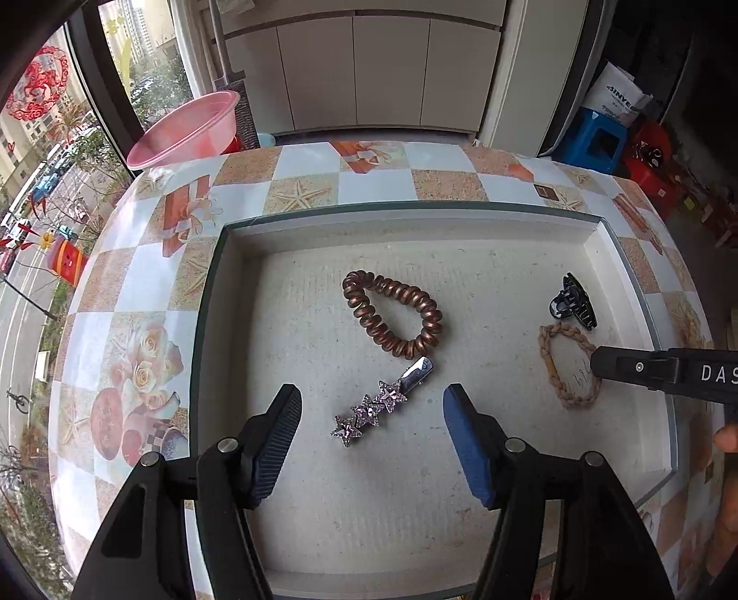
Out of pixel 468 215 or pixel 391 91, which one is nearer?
pixel 468 215

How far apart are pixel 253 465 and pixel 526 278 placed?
0.190 meters

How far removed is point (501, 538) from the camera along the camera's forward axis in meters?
0.043

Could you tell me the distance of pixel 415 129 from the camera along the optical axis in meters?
1.120

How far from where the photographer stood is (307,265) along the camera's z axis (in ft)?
0.593

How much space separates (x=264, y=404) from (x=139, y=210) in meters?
0.245

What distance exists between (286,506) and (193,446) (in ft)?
0.187

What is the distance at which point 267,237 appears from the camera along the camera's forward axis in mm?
171

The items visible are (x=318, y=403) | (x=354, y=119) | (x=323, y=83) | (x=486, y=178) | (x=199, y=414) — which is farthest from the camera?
(x=354, y=119)

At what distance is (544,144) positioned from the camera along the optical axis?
96.7 cm

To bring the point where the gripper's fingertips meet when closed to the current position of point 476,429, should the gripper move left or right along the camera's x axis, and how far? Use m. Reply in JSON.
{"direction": "right", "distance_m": 0.034}

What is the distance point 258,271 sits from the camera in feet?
0.588

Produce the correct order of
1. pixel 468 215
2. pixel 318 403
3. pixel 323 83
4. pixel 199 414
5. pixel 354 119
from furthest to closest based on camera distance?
pixel 354 119 → pixel 323 83 → pixel 468 215 → pixel 318 403 → pixel 199 414

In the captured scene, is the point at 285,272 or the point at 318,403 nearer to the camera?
the point at 318,403

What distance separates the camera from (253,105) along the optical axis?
907 mm

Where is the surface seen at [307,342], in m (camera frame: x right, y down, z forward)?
(-0.036, 0.015, 0.158)

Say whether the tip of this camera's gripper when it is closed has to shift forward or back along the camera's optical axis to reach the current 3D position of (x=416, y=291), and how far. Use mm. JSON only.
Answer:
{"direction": "forward", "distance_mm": 23}

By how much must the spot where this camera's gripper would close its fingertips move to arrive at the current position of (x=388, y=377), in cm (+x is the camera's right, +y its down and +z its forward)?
(0.9, -0.2, 1.9)

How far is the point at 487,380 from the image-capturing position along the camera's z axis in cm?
14.7

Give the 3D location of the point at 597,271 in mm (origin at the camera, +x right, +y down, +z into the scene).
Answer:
(188, -37, 182)

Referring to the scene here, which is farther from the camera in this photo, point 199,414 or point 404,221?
point 404,221

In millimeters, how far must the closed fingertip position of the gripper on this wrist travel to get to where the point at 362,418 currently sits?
16

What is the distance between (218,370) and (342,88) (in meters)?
1.234

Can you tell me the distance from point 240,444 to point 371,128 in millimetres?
1391

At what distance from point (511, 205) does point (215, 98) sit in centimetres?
97.1

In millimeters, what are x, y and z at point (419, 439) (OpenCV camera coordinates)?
(24, 63, 135)

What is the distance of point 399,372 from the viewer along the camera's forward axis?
150 millimetres
